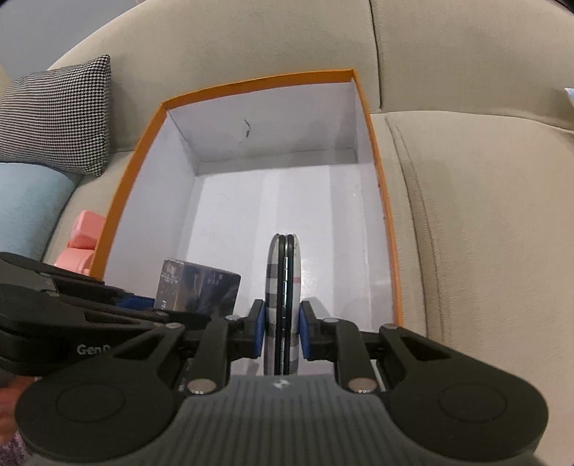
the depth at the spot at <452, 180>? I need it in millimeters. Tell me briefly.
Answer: Along the camera's viewing axis, the spot at <452, 180> is 274 mm out.
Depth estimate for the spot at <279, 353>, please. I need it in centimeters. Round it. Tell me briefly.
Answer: From the viewpoint of this photo, the spot at <279, 353> is 12 cm away.
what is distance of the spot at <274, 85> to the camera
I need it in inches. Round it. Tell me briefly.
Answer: The spot at <274, 85> appears at a camera distance of 9 in.
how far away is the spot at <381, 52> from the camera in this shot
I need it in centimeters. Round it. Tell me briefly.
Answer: The z-distance from the camera to the spot at <381, 52> is 32 cm.
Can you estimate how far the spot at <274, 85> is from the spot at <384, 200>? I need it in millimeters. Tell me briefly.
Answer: The straight-line distance between the spot at <384, 200> and the spot at <274, 85> is 150 mm.
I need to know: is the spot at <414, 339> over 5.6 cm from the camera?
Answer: Yes.
